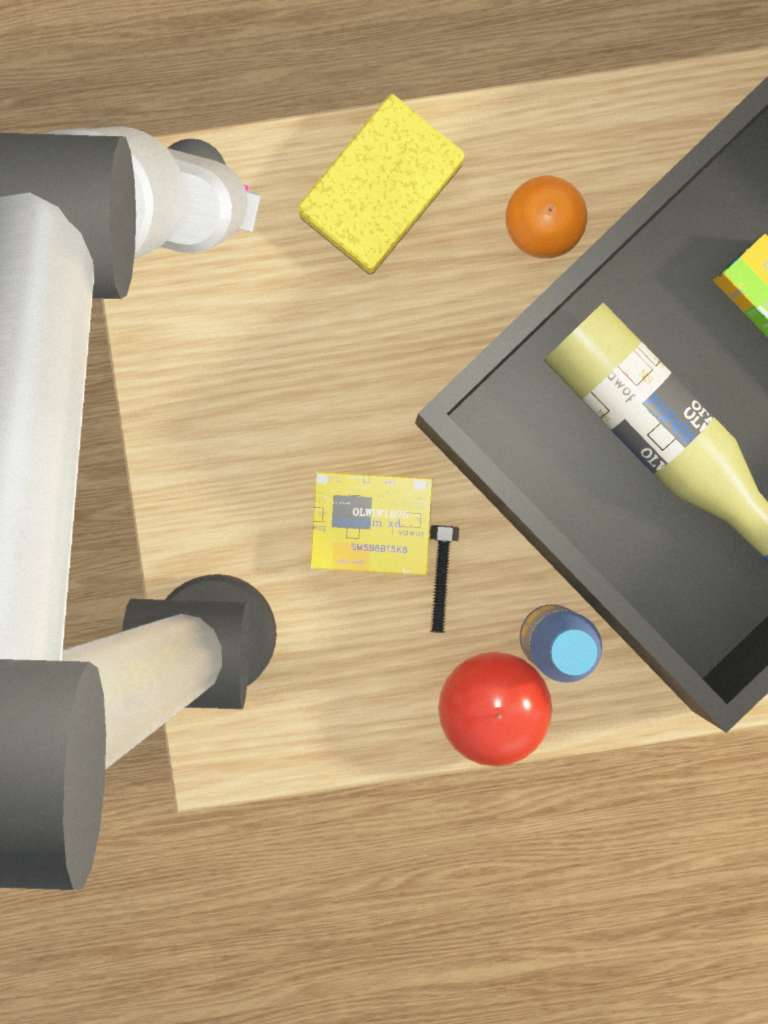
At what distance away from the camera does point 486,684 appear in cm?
113.6

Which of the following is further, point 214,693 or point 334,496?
point 334,496

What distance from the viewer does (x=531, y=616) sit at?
118.1 centimetres

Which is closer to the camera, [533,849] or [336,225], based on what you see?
[336,225]

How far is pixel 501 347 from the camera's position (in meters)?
1.088

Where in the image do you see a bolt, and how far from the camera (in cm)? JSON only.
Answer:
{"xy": [442, 571], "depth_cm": 119.5}

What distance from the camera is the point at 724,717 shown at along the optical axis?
1087 millimetres

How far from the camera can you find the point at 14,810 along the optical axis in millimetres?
448

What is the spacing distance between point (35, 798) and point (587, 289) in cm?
83.5

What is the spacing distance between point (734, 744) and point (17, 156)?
142.6 centimetres

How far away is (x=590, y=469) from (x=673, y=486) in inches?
2.76

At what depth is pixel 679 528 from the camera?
47.42 inches

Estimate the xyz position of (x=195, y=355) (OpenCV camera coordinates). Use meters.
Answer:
(-0.141, -0.117, 1.209)

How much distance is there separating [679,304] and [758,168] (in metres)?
0.118

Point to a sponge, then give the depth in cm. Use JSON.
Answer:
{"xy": [380, 184], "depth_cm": 117.5}

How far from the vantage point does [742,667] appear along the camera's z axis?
44.75 inches

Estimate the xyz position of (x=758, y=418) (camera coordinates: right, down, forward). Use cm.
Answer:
(28.0, -7.0, 120.5)

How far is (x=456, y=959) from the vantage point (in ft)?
6.202

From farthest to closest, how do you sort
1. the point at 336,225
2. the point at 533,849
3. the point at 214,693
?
the point at 533,849 → the point at 336,225 → the point at 214,693
